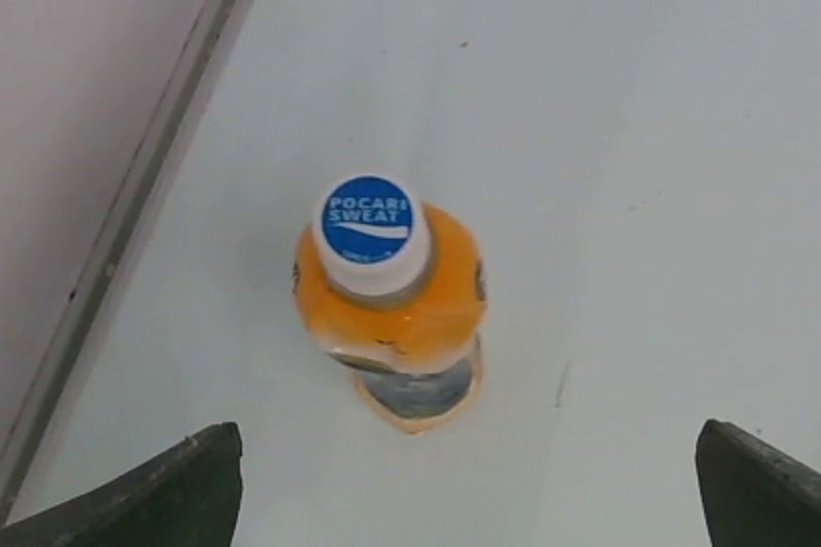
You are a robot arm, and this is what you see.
Q: State whether the fingertips appear to the right or left of the white cap at [372, 231] in the image.
A: right
Q: Quick check: is the gripper on the right side of the tall yellow-orange bottle? (yes/no)
A: yes
